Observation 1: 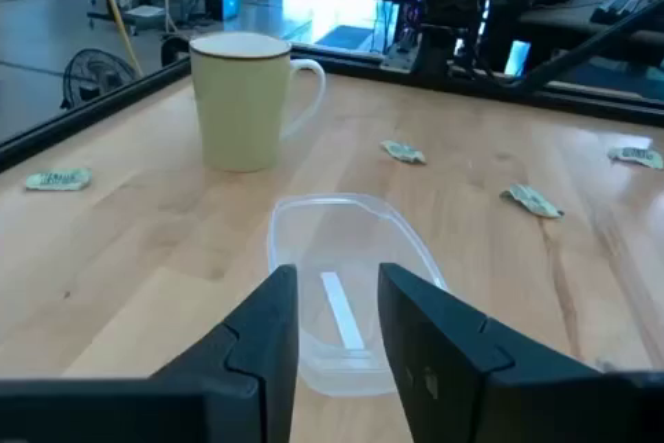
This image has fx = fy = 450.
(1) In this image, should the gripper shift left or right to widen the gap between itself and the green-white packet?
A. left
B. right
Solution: A
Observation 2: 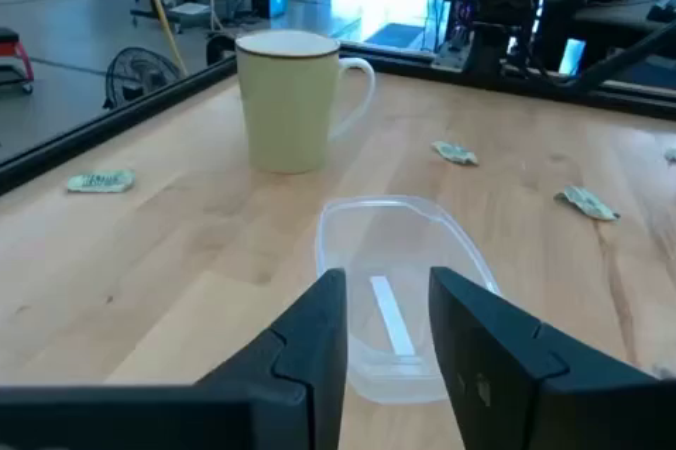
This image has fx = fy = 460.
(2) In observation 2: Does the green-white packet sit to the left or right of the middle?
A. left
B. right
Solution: B
